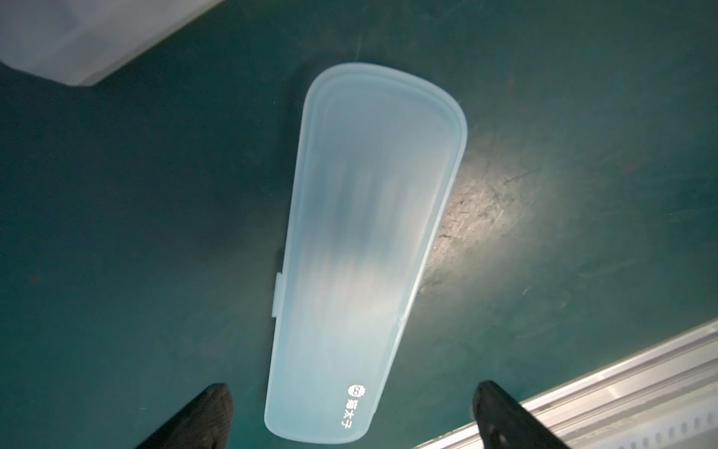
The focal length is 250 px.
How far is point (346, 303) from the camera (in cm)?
14.8
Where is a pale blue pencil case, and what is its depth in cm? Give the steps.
Pixel: (365, 252)
Edge pixels: (285, 245), (424, 266)
Size in pixels = √((424 - 285)² + (266 - 245)²) = 141 px
True size ≈ 7.9 cm
Depth = focal length · true size / size in pixels = 250 · 7.9 / 141 = 14.0 cm
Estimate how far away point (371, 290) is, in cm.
14.5
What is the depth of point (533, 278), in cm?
16.0
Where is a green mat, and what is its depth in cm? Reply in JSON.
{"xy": [117, 234], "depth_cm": 13.2}
